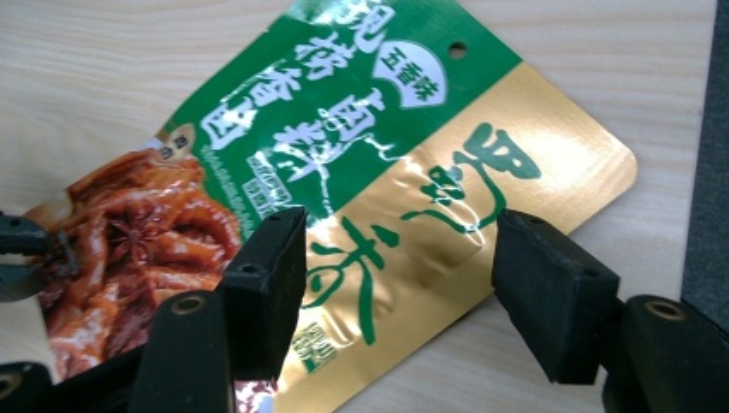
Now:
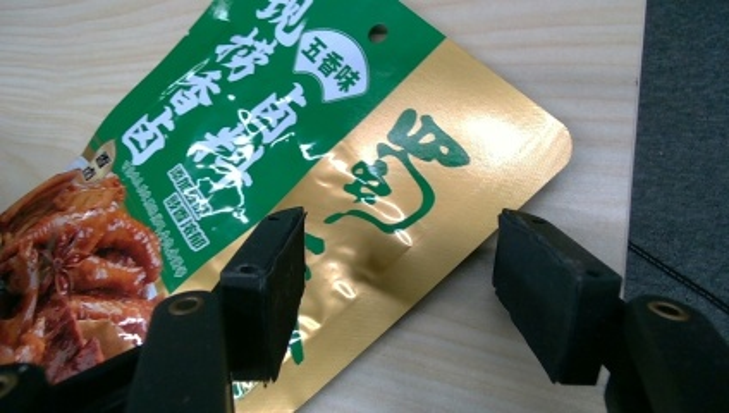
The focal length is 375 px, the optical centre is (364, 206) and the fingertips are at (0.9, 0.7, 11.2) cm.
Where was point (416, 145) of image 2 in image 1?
[491, 156]
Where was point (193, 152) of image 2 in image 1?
[272, 142]
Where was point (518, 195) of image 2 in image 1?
[585, 209]
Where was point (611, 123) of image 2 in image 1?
[673, 147]
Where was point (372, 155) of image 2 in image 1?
[448, 162]
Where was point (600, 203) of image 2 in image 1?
[660, 220]
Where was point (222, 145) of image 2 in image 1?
[301, 138]
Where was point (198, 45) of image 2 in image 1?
[277, 43]
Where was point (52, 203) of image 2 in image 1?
[127, 178]
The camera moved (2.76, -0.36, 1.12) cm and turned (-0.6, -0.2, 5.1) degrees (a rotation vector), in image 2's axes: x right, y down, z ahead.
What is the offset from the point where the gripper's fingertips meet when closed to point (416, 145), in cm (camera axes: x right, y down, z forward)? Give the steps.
In image 1: (491, 156)
Lens distortion: small
Without the rotation = (491, 156) rotated by (0.6, 0.2, -5.1) degrees = (488, 141)
Parallax in x = 488 - 416 = 72 px
Pixels from centre = 488 - 364 = 124 px
Depth = (focal length * move right - pixels from centre * move ahead) / parallax = (375 * 2.76 - 124 * 1.12) / 72 = (1035 - 138.88) / 72 = 896.12 / 72 = 12.4 cm
Right of the camera = (x - centre x) * depth / focal length = (416 - 364) * 12.4 / 375 = 1.7 cm
Down from the camera = (y - centre y) * depth / focal length = (145 - 206) * 12.4 / 375 = -2.0 cm
From the fingertips = (right, down, depth) - fingertips = (1.7, -2.0, 12.4) - (0.9, 0.7, 11.2) = (0.8, -2.7, 1.2) cm
Between the fingers? no
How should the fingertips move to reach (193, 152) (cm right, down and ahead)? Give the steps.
In image 1: (272, 142)
Lens distortion: small
Without the rotation = (272, 142) rotated by (0.6, 0.2, -5.1) degrees = (268, 146)
Parallax in x = 268 - 193 = 75 px
Pixels from centre = 268 - 364 = -96 px
Depth = (focal length * move right - pixels from centre * move ahead) / parallax = (375 * 2.76 - (-96) * 1.12) / 75 = (1035 - (-107.52)) / 75 = 1142.52 / 75 = 15.2 cm
Right of the camera = (x - centre x) * depth / focal length = (193 - 364) * 15.2 / 375 = -6.9 cm
Down from the camera = (y - centre y) * depth / focal length = (152 - 206) * 15.2 / 375 = -2.2 cm
From the fingertips = (right, down, depth) - fingertips = (-6.9, -2.2, 15.2) - (0.9, 0.7, 11.2) = (-7.8, -2.9, 4.0) cm
Between the fingers? no
